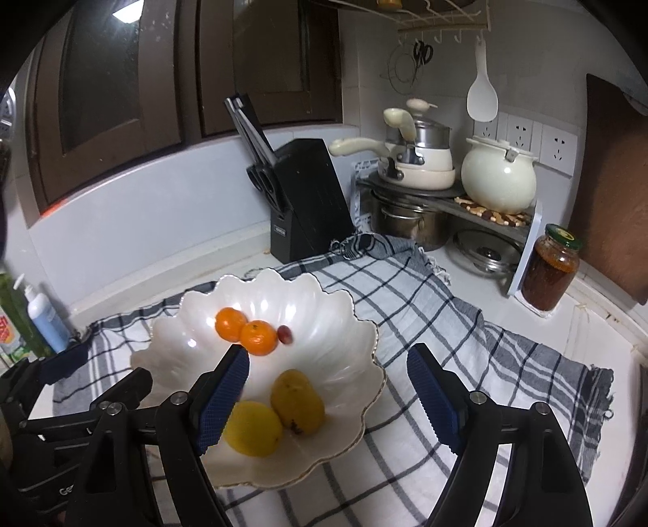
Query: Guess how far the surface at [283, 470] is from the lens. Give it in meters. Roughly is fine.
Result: Approximately 0.15 m.
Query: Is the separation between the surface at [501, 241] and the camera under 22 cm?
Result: No.
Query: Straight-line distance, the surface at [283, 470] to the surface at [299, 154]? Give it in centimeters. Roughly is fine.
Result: Approximately 41 cm.
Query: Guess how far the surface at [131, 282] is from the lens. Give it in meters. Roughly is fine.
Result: Approximately 0.38 m.
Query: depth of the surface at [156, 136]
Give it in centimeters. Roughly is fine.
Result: Approximately 31 cm.
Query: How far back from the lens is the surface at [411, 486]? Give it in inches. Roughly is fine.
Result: Approximately 7 in.
